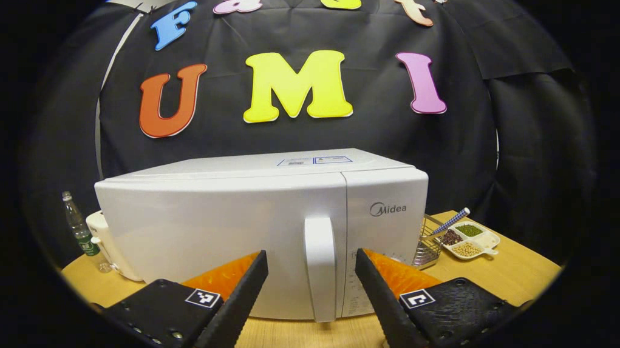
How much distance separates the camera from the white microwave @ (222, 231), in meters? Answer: Estimated at 0.145 m.
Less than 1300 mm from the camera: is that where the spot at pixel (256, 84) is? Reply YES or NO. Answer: YES
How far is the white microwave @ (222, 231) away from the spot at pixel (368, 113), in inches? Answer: Roughly 22.4 in in a straight line.
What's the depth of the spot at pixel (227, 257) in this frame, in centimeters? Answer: I'd estimate 15.1 cm.
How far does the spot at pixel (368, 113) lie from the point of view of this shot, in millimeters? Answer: 571 mm, roughly.
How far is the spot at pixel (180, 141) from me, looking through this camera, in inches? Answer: Approximately 20.8 in.
